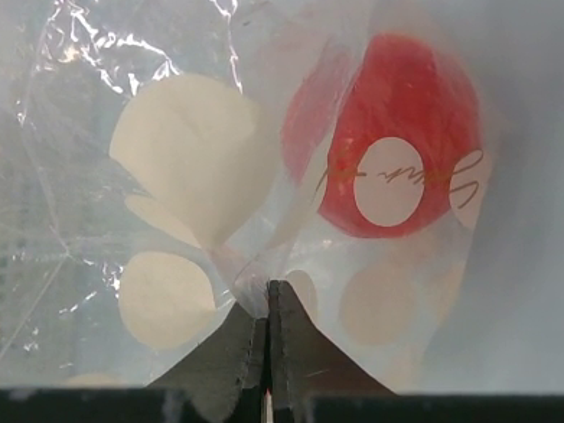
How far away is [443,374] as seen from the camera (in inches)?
10.54

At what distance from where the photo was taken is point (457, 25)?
10.83 inches

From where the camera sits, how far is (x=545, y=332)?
0.247 metres

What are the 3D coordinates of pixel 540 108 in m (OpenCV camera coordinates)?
(0.114, -0.045, 0.254)

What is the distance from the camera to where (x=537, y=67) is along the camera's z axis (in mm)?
256

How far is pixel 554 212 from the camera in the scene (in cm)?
24.8

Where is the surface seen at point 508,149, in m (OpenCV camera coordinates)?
(0.102, -0.028, 0.259)

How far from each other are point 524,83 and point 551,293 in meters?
0.095

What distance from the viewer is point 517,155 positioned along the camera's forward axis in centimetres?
25.7

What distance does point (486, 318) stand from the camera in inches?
10.20

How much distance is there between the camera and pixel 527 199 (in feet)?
0.833

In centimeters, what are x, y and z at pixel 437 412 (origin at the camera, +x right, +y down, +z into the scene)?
(1.0, 1.3, 3.7)

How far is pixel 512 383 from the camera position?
0.827 ft
